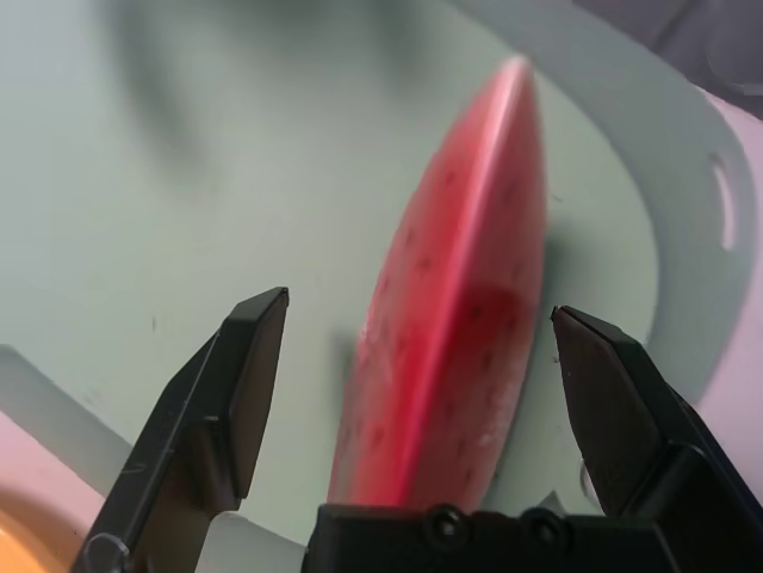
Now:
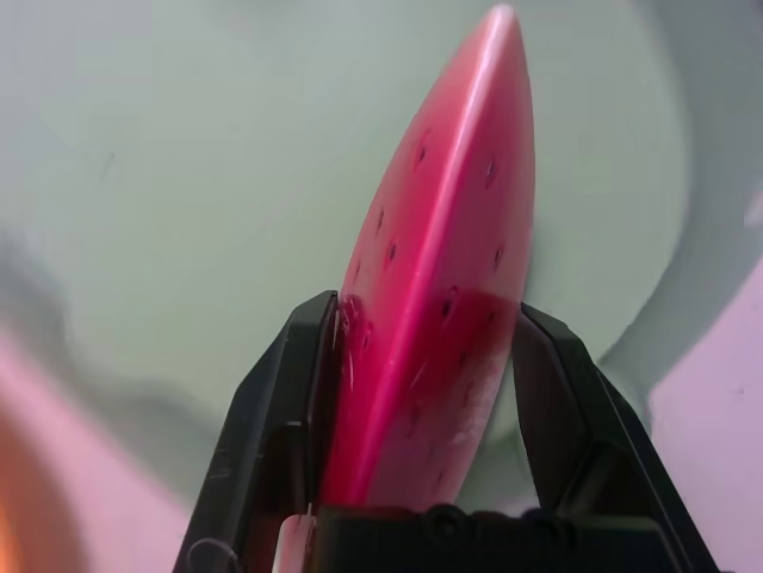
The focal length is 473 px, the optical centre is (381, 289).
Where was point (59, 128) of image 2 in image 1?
[119, 301]
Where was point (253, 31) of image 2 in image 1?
[250, 187]
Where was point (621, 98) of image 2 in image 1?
[577, 156]
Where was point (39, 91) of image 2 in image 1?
[102, 276]
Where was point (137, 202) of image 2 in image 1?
[186, 347]
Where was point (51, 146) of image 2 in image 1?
[115, 316]
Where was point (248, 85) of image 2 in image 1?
[255, 230]
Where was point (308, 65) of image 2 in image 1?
[298, 201]
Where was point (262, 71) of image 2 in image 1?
[264, 216]
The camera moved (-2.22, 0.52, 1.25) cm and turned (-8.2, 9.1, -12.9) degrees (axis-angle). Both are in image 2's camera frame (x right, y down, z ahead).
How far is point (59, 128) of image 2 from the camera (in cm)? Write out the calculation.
Match in image 1: (119, 301)
Lens distortion: small
Corrected for the turn = (119, 301) rotated by (8.2, -9.1, 12.9) degrees = (18, 155)
Shift in x = 18 - 59 = -41 px
Pixels from centre = 18 - 381 = -363 px
Depth = (focal length · move right - pixels from centre · move ahead) / shift = (473 · (-2.22) - (-363) · 1.25) / (-41) = (-1050.06 - (-453.75)) / (-41) = -596.31 / (-41) = 14.5 cm
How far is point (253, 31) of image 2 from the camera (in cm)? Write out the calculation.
Match in image 1: (250, 187)
Lens distortion: small
Corrected for the turn = (250, 187) rotated by (8.2, -9.1, 12.9) degrees = (194, 66)
Shift in x = 194 - 253 = -59 px
Pixels from centre = 194 - 381 = -187 px
Depth = (focal length · move right - pixels from centre · move ahead) / shift = (473 · (-2.22) - (-187) · 1.25) / (-59) = (-1050.06 - (-233.75)) / (-59) = -816.31 / (-59) = 13.8 cm
